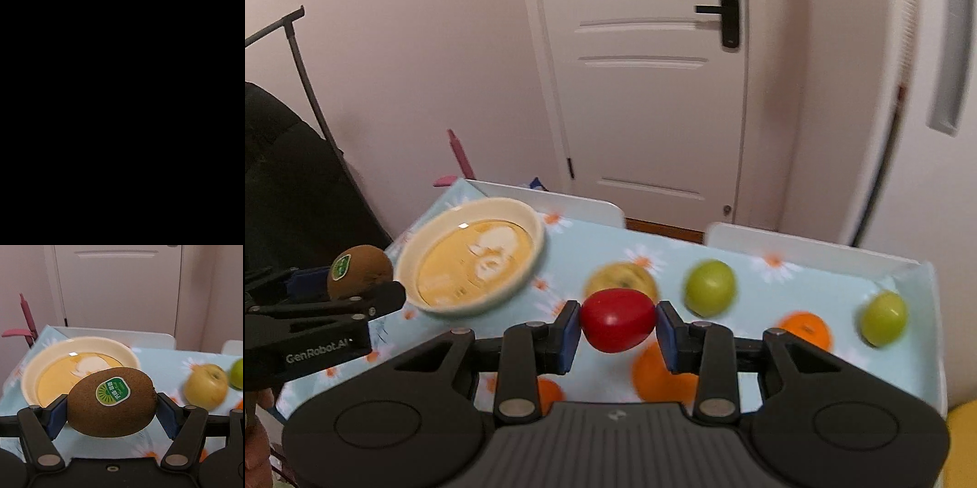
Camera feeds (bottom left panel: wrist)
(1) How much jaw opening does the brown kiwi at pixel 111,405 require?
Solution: 5.7 cm
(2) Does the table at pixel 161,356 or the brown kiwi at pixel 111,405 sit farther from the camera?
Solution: the table
